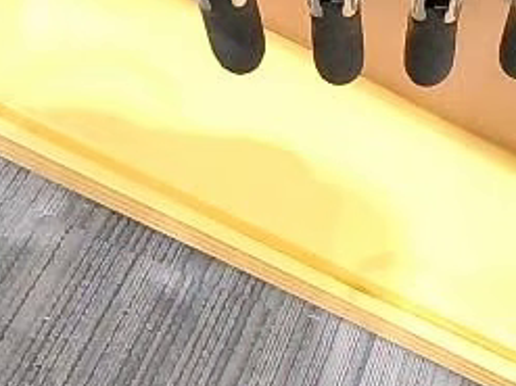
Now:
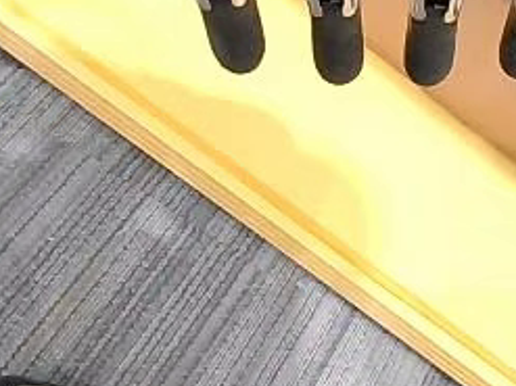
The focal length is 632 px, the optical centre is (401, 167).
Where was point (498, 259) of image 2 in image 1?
[509, 255]
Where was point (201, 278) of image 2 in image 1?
[210, 330]
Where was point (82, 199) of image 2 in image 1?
[72, 271]
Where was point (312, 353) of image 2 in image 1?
out of view
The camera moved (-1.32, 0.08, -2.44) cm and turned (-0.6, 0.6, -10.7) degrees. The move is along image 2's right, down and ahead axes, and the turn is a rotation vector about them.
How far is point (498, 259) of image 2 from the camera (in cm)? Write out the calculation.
Match in image 1: (509, 255)
Lens distortion: small
Without the rotation = (509, 255) rotated by (0.6, -0.6, 10.7) degrees = (485, 266)
Shift in x = 485 − 498 = -13 px
Pixels from centre = 485 − 401 = 84 px
Depth = (focal length × move right − pixels from centre × move ahead) ÷ shift = (632 × (-1.32) − 84 × (-2.44)) ÷ (-13) = (-834.24 − (-204.96)) ÷ (-13) = -629.28 ÷ (-13) = 48.4 cm
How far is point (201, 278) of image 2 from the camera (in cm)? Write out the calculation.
Match in image 1: (210, 330)
Lens distortion: small
Without the rotation = (210, 330) rotated by (0.6, -0.6, 10.7) degrees = (177, 285)
Shift in x = 177 − 201 = -24 px
Pixels from centre = 177 − 401 = -224 px
Depth = (focal length × move right − pixels from centre × move ahead) ÷ shift = (632 × (-1.32) − (-224) × (-2.44)) ÷ (-24) = (-834.24 − 546.56) ÷ (-24) = -1380.8 ÷ (-24) = 57.5 cm
